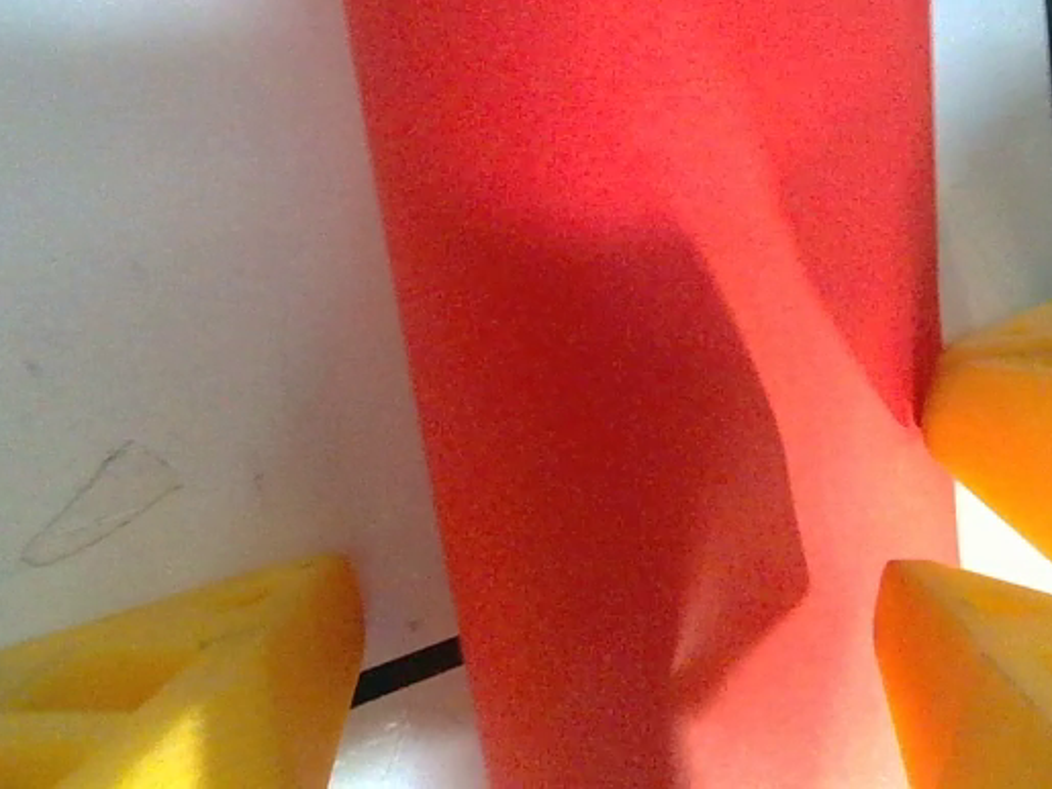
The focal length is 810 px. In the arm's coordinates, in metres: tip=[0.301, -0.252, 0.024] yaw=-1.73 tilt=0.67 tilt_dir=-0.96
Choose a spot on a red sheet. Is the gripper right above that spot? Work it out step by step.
Red sheet: at (556, 174)
Going straight down, the gripper lands at: (572, 571)
Error right in the image: about -0.007 m
Error up in the image: about 0.050 m
Image right, in the arm's axes = (cos(yaw), sin(yaw)) = (cos(-1.73), sin(-1.73)) = (-0.159, -0.987)
Image up, in the arm's axes = (-sin(yaw), cos(yaw)) = (0.987, -0.159)
Move = error right * image right + error up * image up = -0.007 * (-0.159, -0.987) + 0.050 * (0.987, -0.159) = (0.050, -0.001) m
Target = tip + move = (0.301, -0.252) + (0.050, -0.001) = (0.351, -0.253) m
Distance to move = sqrt(0.050^2 + (-0.001)^2) = 0.050 m
Lined up (within 0.02 m)? 0.050 >= 0.02, so no
